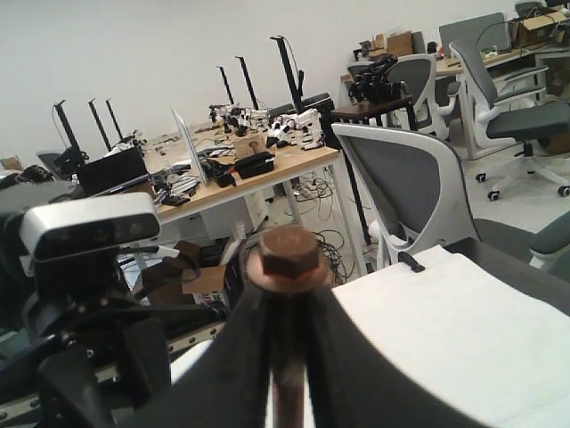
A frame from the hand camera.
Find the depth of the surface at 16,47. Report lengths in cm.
416 cm or so.

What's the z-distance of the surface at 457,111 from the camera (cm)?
Somewhere near 323 cm.

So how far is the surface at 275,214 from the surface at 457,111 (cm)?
They're about 161 cm apart.

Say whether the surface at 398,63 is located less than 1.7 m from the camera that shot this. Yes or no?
No.

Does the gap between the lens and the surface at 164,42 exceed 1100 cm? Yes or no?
No.

